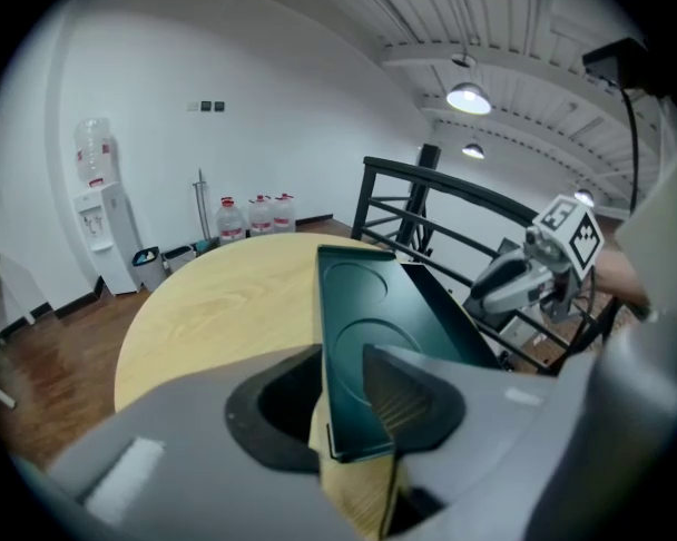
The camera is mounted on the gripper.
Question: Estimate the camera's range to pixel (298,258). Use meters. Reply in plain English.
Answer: Estimated at 0.36 m.

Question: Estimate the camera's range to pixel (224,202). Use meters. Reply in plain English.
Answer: Estimated at 1.23 m.

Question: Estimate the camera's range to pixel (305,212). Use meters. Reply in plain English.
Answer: Estimated at 2.19 m.

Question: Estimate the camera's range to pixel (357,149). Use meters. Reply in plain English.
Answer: Estimated at 2.25 m.

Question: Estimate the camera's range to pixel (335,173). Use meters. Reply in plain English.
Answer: Estimated at 2.21 m.

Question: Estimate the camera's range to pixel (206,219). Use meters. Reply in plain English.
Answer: Estimated at 1.28 m.

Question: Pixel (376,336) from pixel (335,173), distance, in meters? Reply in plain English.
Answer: approx 2.53 m

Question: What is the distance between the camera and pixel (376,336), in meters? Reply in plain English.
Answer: The depth is 0.15 m.

